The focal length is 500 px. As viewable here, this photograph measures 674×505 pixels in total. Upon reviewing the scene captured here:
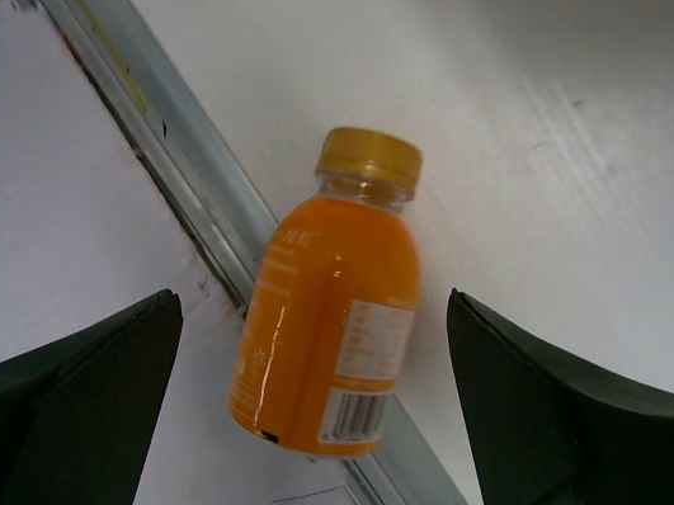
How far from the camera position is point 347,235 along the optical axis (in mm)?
174

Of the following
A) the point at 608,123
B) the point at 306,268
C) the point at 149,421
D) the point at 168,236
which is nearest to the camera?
the point at 149,421

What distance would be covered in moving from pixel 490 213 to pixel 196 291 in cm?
14.3

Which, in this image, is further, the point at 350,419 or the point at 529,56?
the point at 529,56

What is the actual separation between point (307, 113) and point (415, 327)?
4.29 inches

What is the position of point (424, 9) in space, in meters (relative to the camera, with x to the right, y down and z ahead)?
(0.036, -0.100, 0.202)

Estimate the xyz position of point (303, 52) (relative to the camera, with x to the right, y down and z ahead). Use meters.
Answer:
(-0.014, -0.087, 0.214)

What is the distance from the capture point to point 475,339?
0.122m

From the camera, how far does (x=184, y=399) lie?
0.258 meters

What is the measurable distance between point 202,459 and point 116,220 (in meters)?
0.134

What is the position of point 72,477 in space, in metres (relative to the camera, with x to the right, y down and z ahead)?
(-0.048, 0.041, 0.090)

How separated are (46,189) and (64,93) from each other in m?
0.049

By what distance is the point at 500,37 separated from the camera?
0.652 feet

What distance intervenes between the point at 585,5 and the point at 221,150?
162mm

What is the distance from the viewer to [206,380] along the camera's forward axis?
0.253 metres

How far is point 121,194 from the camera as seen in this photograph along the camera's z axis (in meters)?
0.241

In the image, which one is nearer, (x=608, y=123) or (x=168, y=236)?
(x=608, y=123)

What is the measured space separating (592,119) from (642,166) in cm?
2.8

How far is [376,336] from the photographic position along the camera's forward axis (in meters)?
0.172

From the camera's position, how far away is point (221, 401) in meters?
0.254

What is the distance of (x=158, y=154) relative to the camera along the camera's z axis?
0.769ft

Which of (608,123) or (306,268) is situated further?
(608,123)

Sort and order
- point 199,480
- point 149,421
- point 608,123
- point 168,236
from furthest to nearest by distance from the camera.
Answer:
point 199,480 → point 168,236 → point 608,123 → point 149,421
